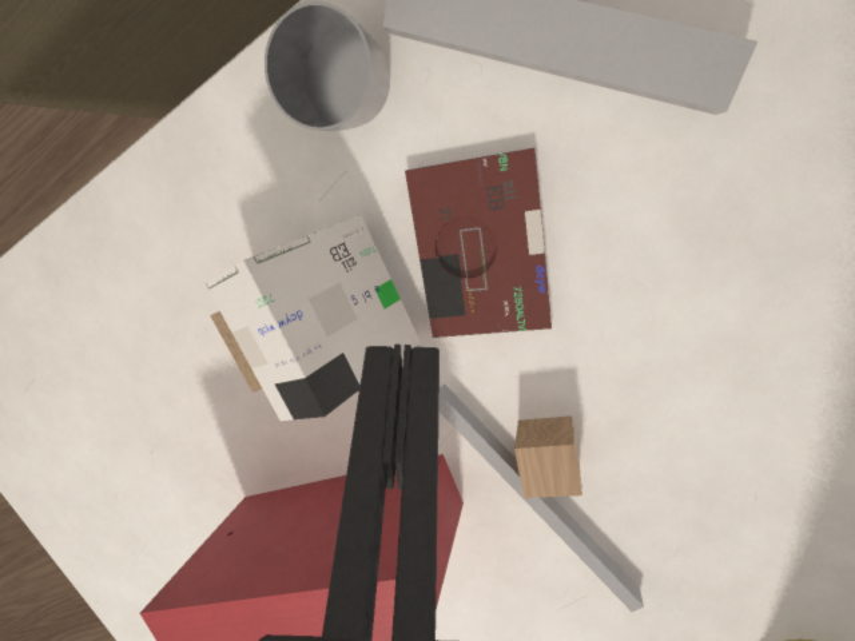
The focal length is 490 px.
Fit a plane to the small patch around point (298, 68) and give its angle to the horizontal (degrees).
82
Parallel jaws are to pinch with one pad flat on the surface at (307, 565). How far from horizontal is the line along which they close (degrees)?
0
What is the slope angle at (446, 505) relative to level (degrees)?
90
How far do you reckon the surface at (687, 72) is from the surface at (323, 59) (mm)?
213
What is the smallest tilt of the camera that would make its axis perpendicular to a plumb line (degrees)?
67
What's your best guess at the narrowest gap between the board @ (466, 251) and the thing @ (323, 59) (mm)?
38
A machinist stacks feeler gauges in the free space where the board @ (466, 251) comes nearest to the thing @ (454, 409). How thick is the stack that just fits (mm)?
40
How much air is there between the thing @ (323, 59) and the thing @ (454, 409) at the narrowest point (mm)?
188
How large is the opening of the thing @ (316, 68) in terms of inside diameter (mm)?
62
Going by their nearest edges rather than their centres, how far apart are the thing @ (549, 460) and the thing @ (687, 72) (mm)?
208
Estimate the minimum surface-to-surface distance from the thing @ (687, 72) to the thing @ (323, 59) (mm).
8
